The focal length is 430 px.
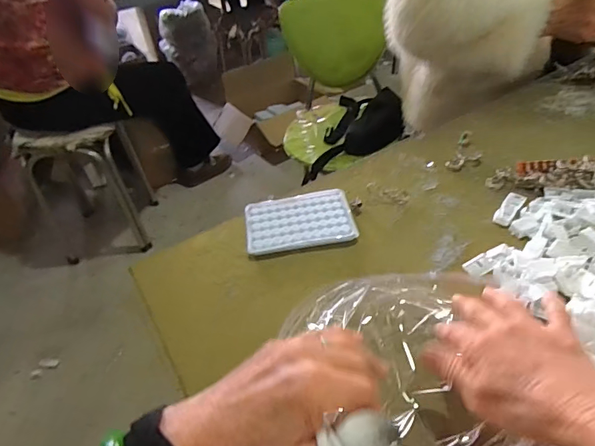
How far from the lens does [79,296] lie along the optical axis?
1.426 metres

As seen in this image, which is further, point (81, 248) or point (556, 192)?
point (81, 248)

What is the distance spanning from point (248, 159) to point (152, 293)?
1604 millimetres

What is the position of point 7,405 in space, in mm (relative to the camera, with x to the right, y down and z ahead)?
(-802, 506, 1198)

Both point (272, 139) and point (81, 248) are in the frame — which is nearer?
point (81, 248)

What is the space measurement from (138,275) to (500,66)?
0.702m

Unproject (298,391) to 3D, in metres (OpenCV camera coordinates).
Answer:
(0.001, 0.091, 0.234)

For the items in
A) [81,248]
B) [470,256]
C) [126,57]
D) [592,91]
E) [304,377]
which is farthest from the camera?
[126,57]

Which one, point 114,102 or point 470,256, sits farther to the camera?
point 114,102

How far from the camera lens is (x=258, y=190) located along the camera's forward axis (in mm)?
1881

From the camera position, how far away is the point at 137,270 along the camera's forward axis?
1.608ft

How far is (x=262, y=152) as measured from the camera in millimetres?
2006

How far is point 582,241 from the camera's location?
45.7 centimetres

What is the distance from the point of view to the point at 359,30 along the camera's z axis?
1.350 m

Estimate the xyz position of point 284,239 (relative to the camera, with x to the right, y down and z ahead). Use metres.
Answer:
(-0.015, 0.020, 0.511)

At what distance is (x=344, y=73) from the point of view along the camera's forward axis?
139.8 centimetres

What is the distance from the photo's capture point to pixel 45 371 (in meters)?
1.249

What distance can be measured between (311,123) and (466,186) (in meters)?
0.829

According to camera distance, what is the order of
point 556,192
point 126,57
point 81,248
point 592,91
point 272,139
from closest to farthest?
point 556,192 < point 592,91 < point 81,248 < point 272,139 < point 126,57

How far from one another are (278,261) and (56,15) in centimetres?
107.7

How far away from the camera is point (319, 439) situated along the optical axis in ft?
0.775

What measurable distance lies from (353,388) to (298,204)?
1.093 ft

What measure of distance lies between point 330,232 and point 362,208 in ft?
0.198
